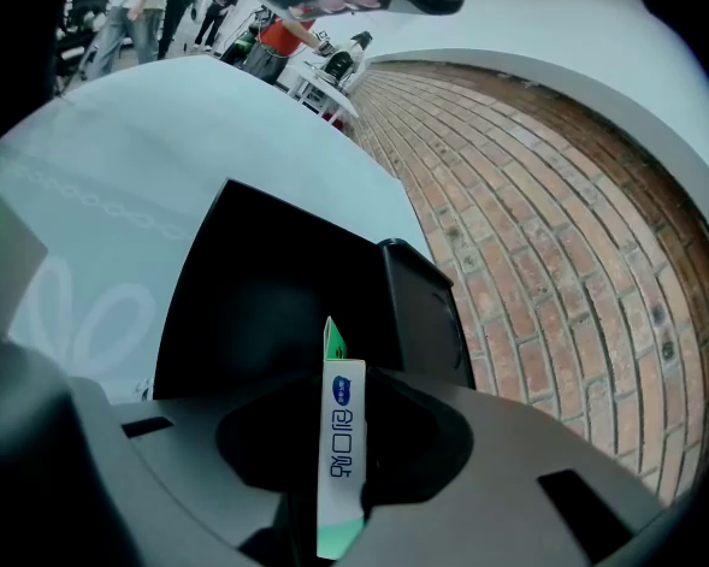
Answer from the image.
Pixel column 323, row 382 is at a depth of 9.1 cm.
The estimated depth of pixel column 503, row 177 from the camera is 36.2 cm.
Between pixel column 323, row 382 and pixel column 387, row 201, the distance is 44.1 cm.
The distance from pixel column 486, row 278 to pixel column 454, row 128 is 59.9 cm.
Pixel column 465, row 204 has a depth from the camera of 43.8 cm.
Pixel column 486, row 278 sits 36.1 cm from the camera.
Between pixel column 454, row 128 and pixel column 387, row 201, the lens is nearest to pixel column 387, row 201.
